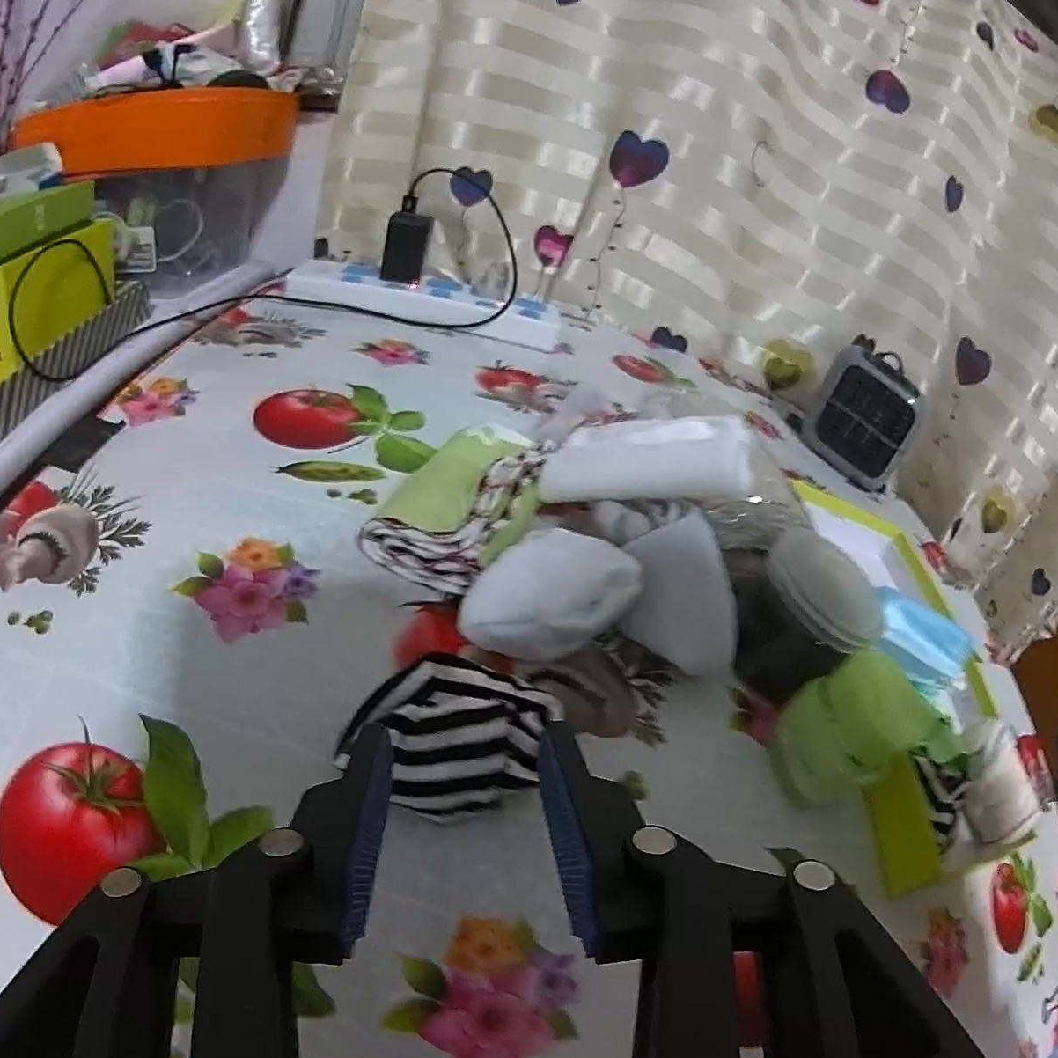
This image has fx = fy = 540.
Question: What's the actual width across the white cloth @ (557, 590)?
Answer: Approximately 61 mm

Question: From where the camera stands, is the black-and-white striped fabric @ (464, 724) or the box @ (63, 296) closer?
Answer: The black-and-white striped fabric

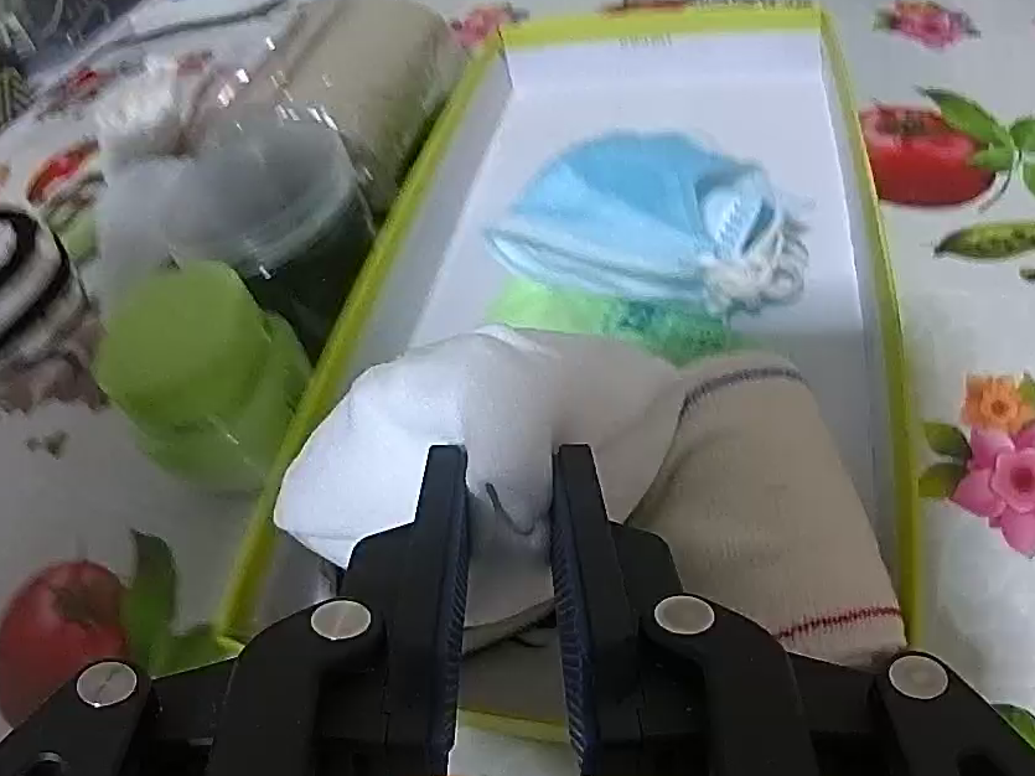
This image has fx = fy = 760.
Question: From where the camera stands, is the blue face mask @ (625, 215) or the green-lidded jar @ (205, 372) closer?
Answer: The green-lidded jar

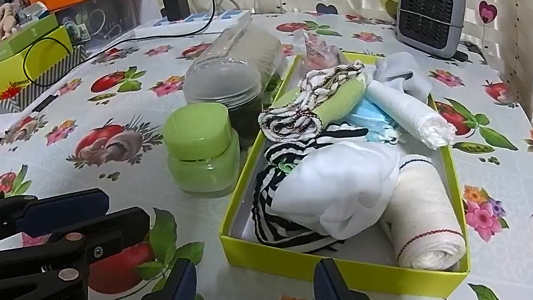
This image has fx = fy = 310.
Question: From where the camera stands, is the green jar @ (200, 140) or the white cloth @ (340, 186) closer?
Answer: The white cloth

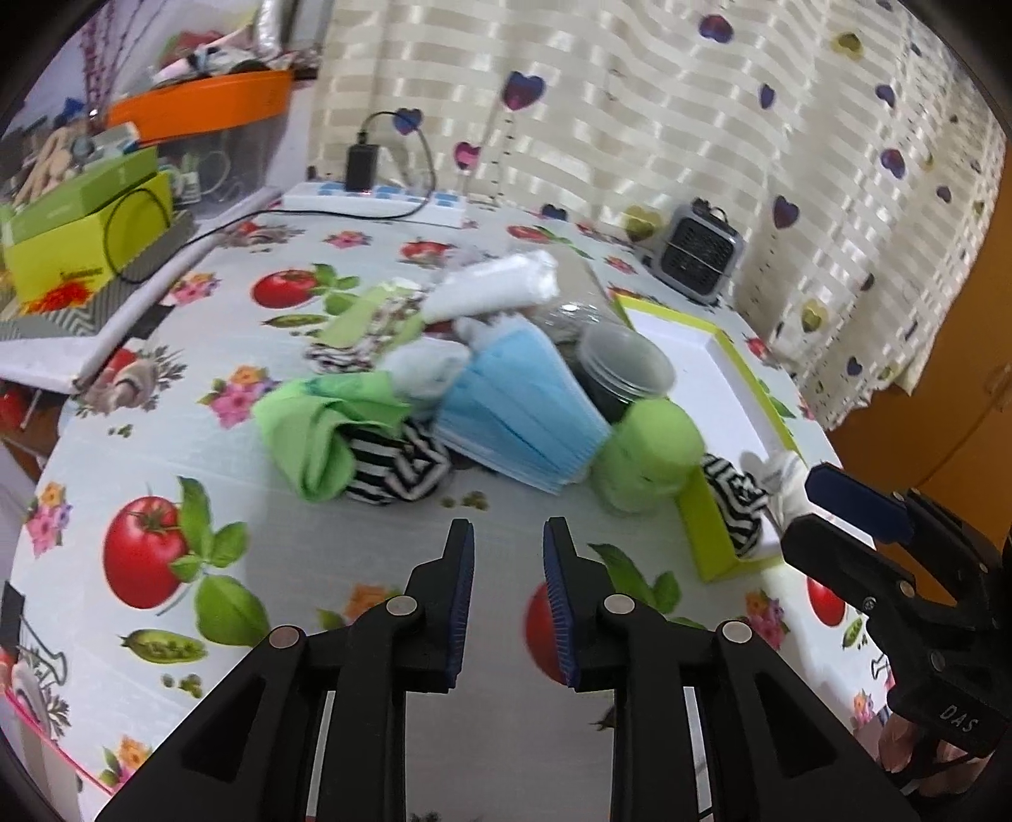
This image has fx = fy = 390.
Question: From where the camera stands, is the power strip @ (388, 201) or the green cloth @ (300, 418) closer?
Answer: The green cloth

